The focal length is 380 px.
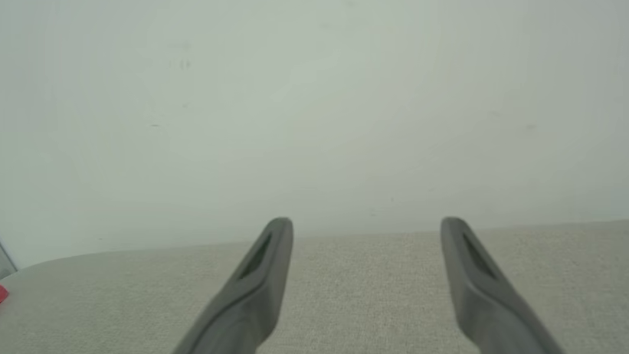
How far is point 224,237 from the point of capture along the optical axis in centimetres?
78.8

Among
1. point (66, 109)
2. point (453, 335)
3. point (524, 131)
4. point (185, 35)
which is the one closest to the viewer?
point (453, 335)

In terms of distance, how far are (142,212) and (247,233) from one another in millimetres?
237

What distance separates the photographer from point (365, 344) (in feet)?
0.95

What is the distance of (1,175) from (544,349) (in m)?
1.14

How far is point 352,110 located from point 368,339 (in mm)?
401

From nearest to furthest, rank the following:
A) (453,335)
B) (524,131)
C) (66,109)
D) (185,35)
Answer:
1. (453,335)
2. (524,131)
3. (185,35)
4. (66,109)

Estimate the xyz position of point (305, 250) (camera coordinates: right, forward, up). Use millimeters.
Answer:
(-11, 475, -93)

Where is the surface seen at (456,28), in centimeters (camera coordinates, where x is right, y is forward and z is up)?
(20.2, 52.7, 21.1)

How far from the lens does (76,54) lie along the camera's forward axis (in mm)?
737

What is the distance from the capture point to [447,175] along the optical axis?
23.80 inches

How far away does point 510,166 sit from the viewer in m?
0.57

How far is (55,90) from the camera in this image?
2.568 ft

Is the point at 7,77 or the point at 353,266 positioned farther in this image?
the point at 7,77

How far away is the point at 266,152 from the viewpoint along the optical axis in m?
0.69

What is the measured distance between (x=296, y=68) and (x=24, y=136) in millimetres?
624

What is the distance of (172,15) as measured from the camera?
654mm

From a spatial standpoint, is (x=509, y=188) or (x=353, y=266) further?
(x=509, y=188)

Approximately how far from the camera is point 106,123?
2.544 ft

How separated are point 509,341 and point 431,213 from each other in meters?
0.60

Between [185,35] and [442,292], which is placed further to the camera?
[185,35]

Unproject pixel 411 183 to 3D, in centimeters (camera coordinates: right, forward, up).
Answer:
(16.7, 62.7, -1.0)

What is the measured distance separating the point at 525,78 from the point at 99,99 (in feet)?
2.43
